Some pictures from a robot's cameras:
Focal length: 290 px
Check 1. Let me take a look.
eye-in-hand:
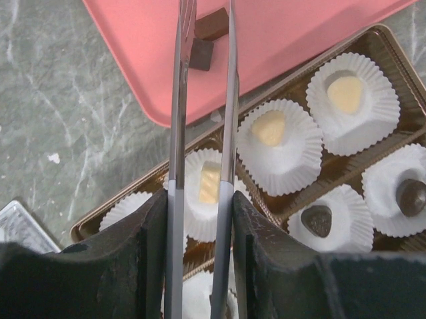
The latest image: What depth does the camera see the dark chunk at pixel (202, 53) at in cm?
approx. 26.5 centimeters
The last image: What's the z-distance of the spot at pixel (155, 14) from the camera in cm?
approx. 27.9 centimeters
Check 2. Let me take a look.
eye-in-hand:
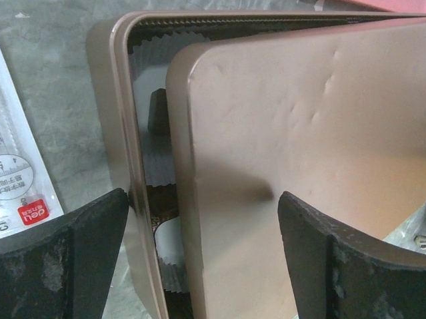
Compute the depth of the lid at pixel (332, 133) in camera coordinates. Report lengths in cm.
approx. 16.8 centimeters
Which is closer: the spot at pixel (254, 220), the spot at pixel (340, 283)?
the spot at pixel (340, 283)
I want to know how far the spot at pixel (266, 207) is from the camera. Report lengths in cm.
approx. 15.4 centimeters
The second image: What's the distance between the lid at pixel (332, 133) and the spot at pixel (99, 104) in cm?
approx. 13.3 centimeters
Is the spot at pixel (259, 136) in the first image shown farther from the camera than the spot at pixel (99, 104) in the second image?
yes
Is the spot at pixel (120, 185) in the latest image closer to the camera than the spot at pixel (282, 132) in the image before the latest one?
yes
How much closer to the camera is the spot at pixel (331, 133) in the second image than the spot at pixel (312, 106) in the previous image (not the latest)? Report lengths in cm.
9.7 centimeters
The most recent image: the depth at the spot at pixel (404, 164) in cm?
approx. 25.0 centimeters
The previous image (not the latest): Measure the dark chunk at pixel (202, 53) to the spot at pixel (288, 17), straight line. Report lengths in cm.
approx. 9.0 centimeters
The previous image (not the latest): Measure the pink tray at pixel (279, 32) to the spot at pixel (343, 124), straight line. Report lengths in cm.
approx. 10.9 centimeters
